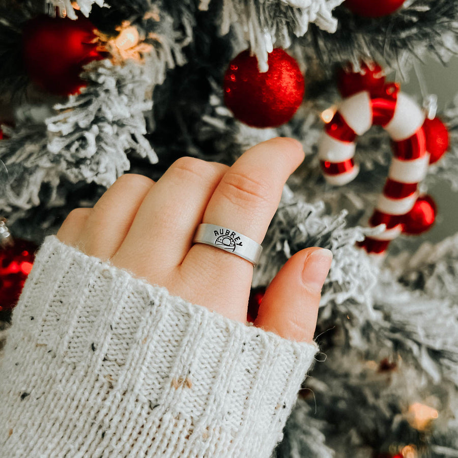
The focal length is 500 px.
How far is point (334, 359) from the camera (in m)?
0.452
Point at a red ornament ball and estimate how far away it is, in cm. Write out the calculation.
Position in the image: (58, 52)
Opposite edges: (55, 93), (60, 18)
Size in the image = sqrt((60 - 55)**2 + (93 - 18)**2) = 75 px
Real size ~ 5.1 cm
Distance from the camera = focal length * real size / size in the image = 500 * 5.1 / 75 = 34.0 cm
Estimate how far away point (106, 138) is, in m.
0.339
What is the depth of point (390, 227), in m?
0.452
